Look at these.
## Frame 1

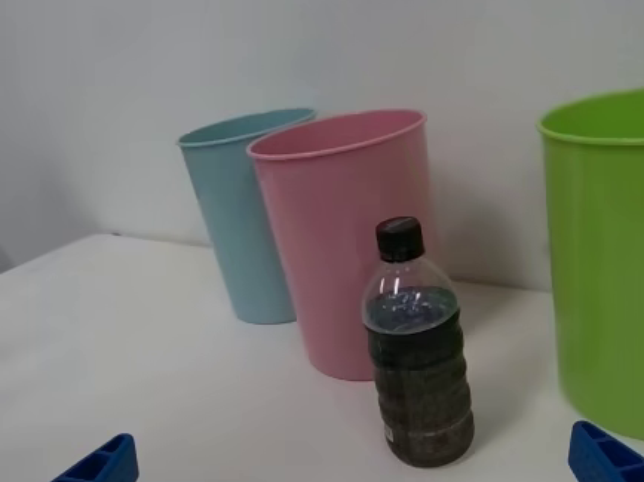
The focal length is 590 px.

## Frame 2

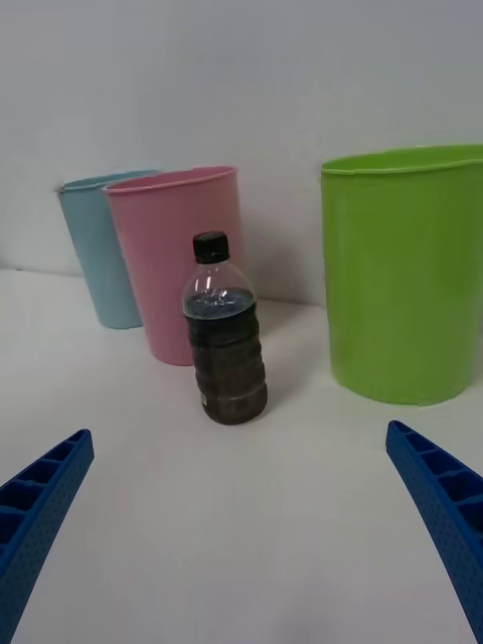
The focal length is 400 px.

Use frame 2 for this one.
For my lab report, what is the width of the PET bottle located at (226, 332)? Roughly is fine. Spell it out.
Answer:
seven centimetres
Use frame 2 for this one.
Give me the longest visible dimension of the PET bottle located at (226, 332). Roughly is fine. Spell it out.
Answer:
eighteen centimetres
